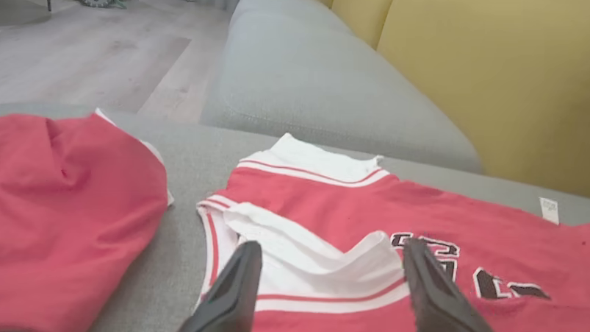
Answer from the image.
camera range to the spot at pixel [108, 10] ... 98.7in
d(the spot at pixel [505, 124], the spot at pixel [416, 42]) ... 23.6in
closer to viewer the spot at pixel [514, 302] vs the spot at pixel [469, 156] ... the spot at pixel [514, 302]
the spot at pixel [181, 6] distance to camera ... 126.0in
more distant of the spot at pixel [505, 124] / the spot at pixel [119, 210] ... the spot at pixel [505, 124]
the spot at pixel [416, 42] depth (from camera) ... 49.0in
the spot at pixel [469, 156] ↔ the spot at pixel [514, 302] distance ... 21.1in
